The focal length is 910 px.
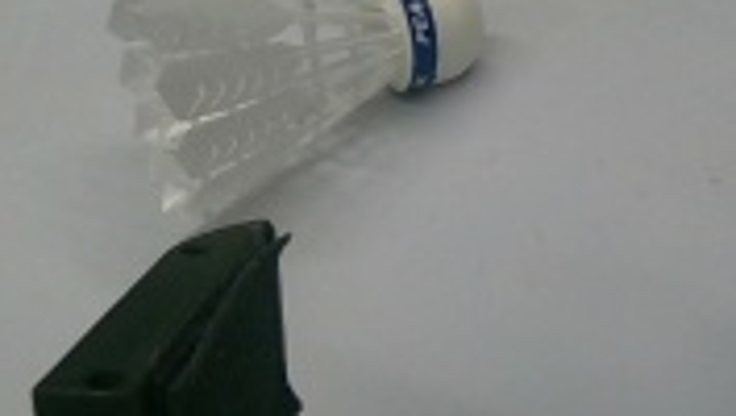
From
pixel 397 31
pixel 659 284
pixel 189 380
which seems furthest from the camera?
pixel 397 31

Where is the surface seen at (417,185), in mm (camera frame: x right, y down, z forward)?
(11, -5, 189)

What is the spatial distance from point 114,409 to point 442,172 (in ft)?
0.421

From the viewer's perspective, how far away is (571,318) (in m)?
0.153

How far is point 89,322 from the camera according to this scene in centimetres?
18.5

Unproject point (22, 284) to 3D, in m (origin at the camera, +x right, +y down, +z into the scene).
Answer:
(-0.071, 0.017, 0.201)

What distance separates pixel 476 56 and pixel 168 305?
139 mm

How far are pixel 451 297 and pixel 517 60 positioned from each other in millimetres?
73

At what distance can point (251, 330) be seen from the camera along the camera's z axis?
0.294 feet

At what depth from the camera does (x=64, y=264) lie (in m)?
0.202

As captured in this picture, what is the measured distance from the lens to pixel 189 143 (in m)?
0.176

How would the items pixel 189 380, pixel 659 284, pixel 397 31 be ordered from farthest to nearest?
pixel 397 31, pixel 659 284, pixel 189 380

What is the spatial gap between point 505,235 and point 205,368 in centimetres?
10.3

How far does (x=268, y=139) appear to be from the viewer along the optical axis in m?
0.185

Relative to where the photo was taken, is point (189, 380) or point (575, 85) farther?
point (575, 85)

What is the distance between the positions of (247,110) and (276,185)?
26mm

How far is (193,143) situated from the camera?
0.176 metres

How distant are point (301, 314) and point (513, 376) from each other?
4.4cm

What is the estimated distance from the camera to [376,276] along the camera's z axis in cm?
17.3

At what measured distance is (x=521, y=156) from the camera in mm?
187

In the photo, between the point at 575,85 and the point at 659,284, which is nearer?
the point at 659,284

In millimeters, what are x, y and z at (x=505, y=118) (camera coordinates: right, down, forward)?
(30, -19, 198)
